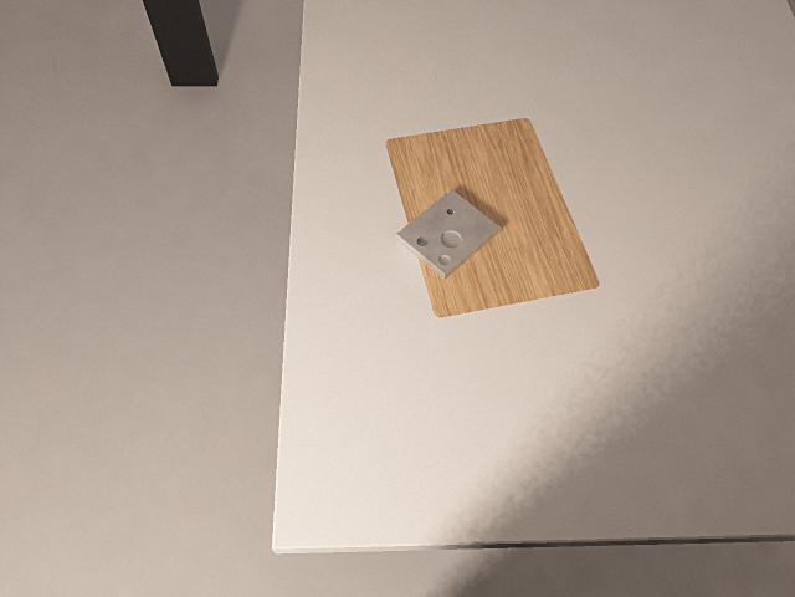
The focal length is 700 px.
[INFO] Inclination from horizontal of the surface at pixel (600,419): 0°
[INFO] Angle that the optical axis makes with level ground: 60°
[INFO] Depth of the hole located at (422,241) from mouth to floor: 1 cm
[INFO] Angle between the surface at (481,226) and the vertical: 90°
